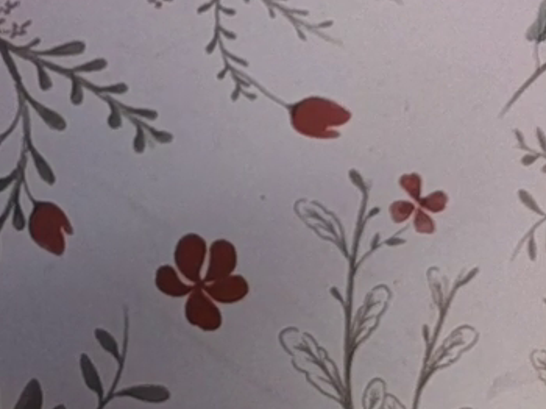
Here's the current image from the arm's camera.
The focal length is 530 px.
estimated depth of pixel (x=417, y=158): 10.7 cm.
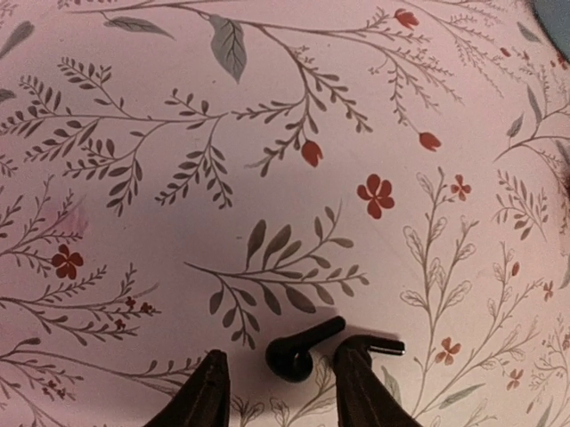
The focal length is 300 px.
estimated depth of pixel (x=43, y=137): 10.4 cm.
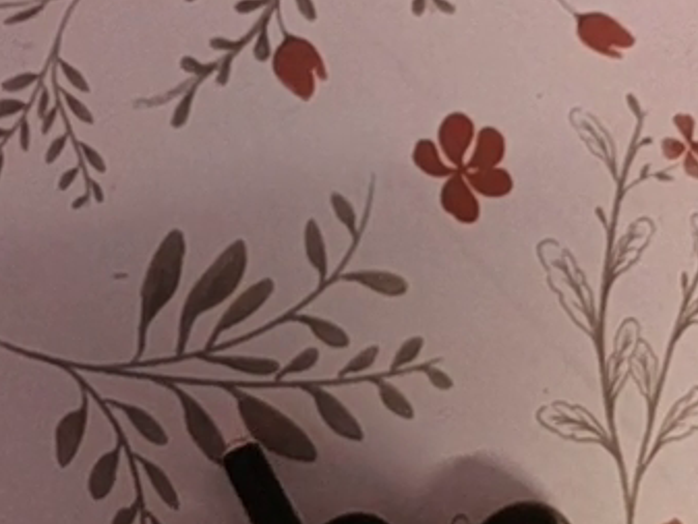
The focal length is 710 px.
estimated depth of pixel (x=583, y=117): 11.7 cm.
